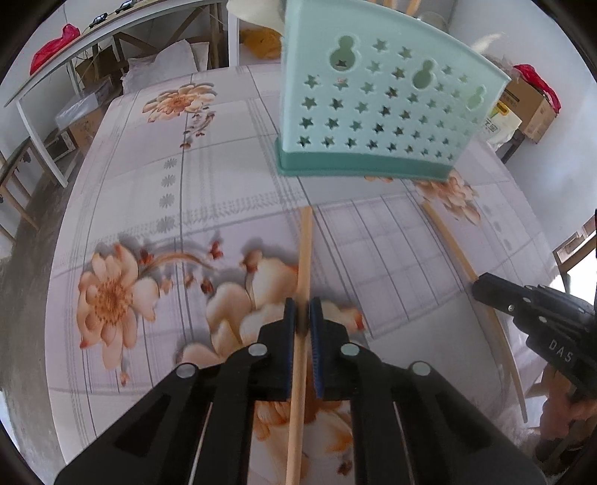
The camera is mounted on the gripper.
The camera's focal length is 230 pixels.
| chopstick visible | True |
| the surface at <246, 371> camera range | 6 centimetres |
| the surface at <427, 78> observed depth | 10 centimetres |
